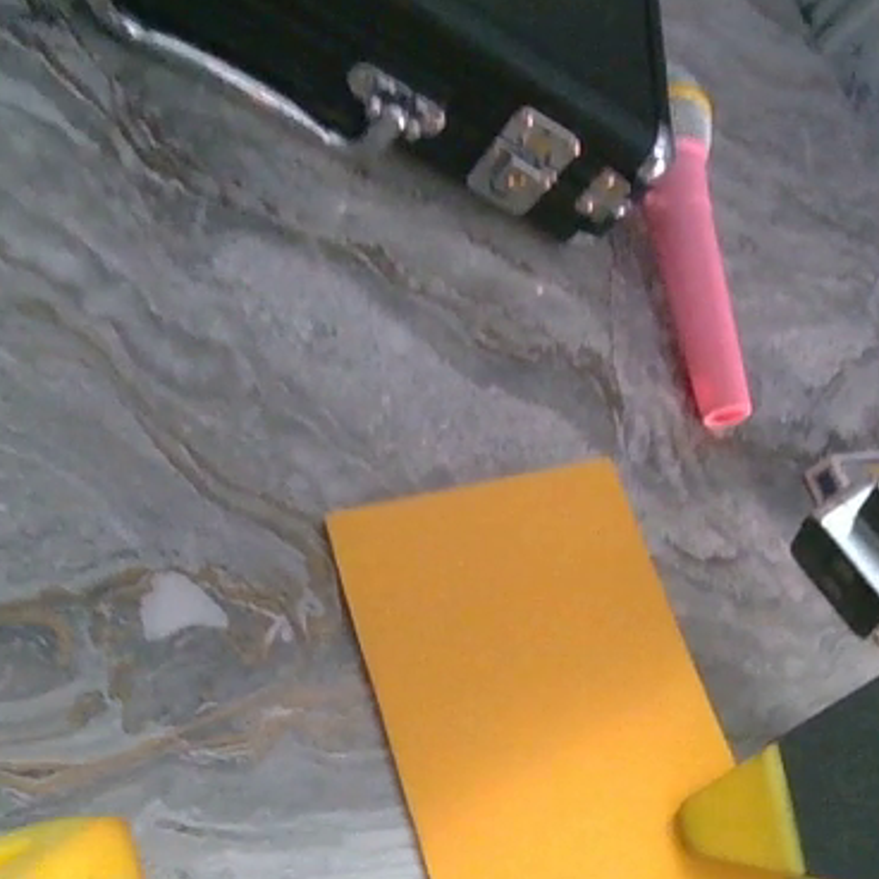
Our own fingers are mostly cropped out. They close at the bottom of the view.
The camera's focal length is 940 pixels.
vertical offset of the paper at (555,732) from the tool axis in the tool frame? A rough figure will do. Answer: You'd move 4 in down.
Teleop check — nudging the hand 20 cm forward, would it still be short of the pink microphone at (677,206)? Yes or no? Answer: Yes
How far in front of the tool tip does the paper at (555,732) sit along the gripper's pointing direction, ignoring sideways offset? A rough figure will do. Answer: That'd be 6 in.
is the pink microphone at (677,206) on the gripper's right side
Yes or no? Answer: Yes
